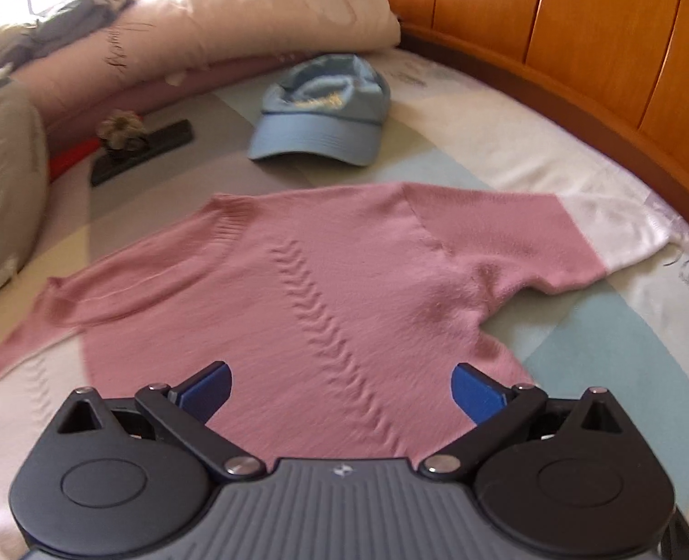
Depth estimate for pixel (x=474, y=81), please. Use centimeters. 56.6 cm.
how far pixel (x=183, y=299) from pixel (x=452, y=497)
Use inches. About 9.3 in, straight-line.
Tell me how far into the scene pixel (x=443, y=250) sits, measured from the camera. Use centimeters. Maybe 26.5 cm.
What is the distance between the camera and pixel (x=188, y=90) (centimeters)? It's 49.0 cm away.
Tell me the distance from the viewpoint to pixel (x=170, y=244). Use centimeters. The depth is 26.8 cm.
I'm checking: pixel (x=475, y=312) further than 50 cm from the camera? No.
